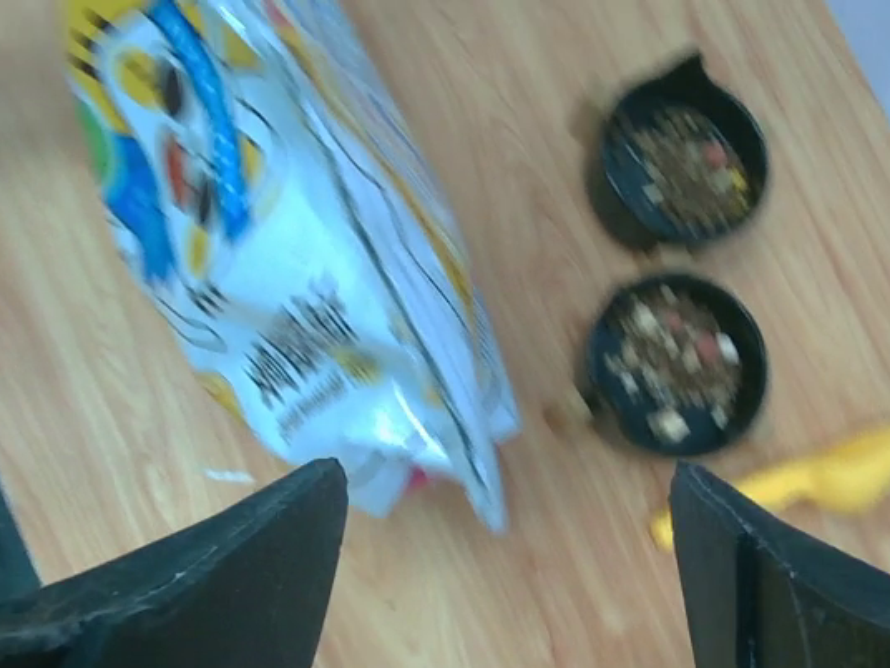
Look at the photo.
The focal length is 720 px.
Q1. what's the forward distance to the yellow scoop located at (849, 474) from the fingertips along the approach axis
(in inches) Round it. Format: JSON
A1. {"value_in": 7}

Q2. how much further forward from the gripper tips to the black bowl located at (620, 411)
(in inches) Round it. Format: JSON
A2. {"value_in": 8}

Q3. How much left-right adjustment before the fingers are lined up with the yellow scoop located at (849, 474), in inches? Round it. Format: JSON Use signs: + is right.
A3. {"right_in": 9}

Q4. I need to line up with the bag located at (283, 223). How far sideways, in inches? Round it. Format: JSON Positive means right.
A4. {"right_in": -3}

